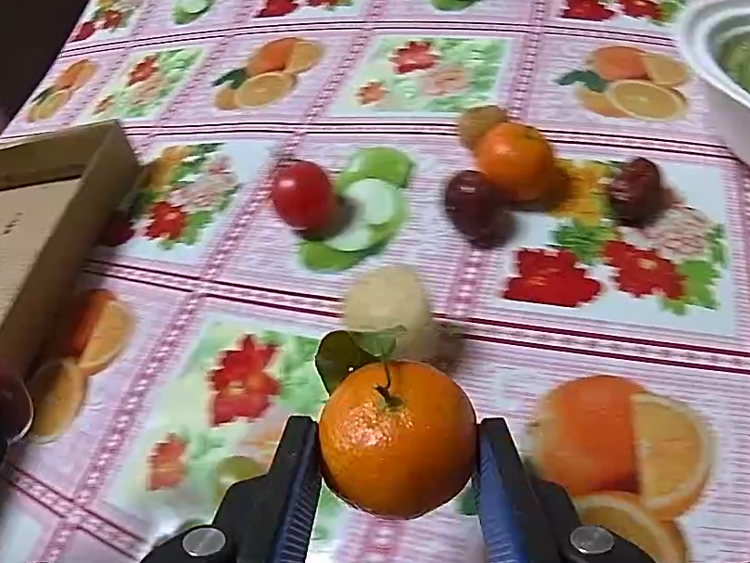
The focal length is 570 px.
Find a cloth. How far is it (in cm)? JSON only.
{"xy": [451, 284], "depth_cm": 23.2}
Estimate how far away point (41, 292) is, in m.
0.249
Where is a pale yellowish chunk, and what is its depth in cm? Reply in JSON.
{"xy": [387, 310], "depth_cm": 19.0}
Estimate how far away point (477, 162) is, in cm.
25.0
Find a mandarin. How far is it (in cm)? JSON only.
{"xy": [395, 437], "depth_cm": 10.5}
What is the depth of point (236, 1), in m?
0.442
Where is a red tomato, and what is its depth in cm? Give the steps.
Location: (302, 193)
Edges: (290, 161), (317, 234)
Span in the image = sqrt((317 - 290)^2 + (234 - 161)^2) = 78 px
Actual span: about 3.6 cm
Depth = focal length * actual span / span in the image = 570 * 3.6 / 78 = 26.3 cm
